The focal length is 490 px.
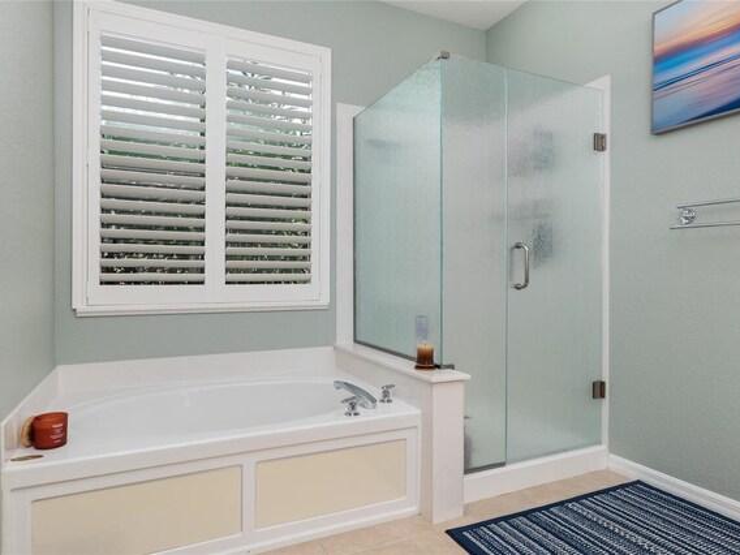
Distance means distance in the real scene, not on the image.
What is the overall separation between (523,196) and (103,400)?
2213 mm

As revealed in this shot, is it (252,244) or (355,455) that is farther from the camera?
(252,244)

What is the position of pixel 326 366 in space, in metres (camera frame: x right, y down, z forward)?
(-0.26, 0.54, 3.00)

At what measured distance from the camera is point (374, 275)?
9.27 ft

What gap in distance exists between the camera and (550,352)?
2.55 meters

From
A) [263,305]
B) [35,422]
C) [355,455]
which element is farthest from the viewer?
[263,305]

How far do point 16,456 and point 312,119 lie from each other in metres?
2.17

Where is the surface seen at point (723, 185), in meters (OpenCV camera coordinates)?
(1.52, -0.40, 2.11)

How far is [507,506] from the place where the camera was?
7.26 ft

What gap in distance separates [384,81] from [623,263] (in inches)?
71.6

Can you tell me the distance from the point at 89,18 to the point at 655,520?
3452 millimetres

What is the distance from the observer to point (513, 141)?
7.90 ft

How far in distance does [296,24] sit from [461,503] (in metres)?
2.71

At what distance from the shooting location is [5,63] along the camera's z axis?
5.36ft

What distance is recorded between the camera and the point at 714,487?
2.15 meters

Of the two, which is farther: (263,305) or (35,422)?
(263,305)

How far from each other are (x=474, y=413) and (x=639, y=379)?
2.98 feet

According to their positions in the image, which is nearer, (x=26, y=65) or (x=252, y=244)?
(x=26, y=65)

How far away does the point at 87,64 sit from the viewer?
2.43 m

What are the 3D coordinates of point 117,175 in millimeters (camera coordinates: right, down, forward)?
(-1256, -510, 2473)

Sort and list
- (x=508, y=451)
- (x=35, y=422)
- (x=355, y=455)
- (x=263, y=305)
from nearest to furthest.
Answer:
(x=35, y=422), (x=355, y=455), (x=508, y=451), (x=263, y=305)

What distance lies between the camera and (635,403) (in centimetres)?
252

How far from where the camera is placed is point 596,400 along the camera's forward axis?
2684 millimetres
